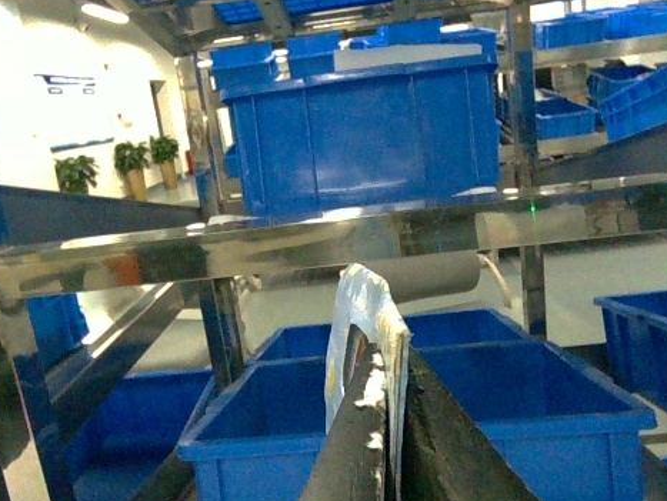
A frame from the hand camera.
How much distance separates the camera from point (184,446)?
590 mm.
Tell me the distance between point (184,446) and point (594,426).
400 mm.
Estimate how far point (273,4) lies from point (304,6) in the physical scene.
78 mm.
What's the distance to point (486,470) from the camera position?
70 mm.
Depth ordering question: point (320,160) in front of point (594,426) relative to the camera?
Nope.
